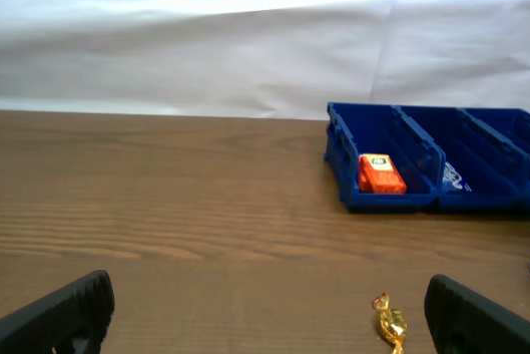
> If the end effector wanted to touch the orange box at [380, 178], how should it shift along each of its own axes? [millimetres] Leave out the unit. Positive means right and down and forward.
(118, 97, 270)
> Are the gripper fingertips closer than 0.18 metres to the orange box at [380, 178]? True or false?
False.
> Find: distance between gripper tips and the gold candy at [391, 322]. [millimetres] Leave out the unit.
206
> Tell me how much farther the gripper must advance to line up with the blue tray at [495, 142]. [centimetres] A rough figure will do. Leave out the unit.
32
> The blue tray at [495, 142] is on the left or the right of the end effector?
right
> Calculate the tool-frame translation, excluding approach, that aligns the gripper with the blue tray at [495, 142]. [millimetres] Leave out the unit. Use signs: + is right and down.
(269, 70)
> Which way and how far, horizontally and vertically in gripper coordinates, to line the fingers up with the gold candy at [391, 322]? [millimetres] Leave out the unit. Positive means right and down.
(95, 144)
